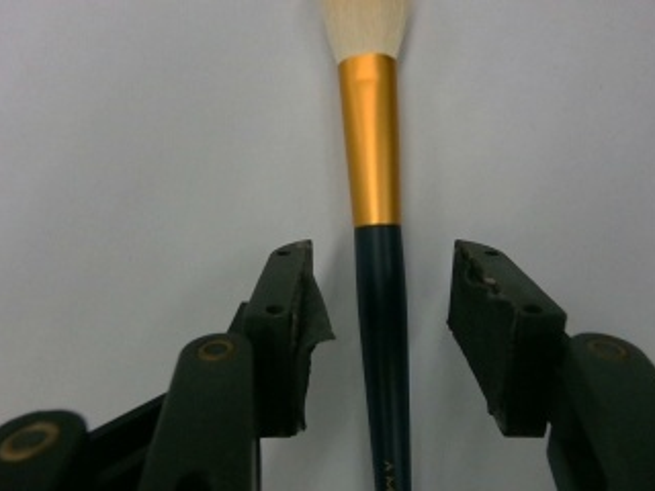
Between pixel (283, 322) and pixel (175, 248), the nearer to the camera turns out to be pixel (283, 322).
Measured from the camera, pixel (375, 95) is 11.8cm away.
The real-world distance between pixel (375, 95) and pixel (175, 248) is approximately 7.1cm.
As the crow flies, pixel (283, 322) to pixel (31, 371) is 10.2cm.
